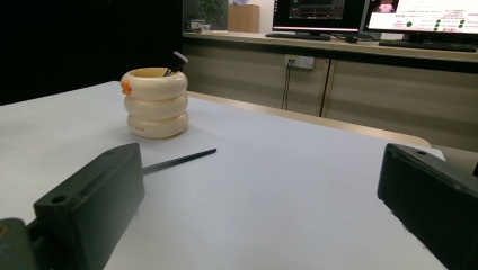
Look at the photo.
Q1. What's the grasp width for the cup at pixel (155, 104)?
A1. ~3.8 in

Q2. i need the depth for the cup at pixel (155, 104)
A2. ~14.5 in

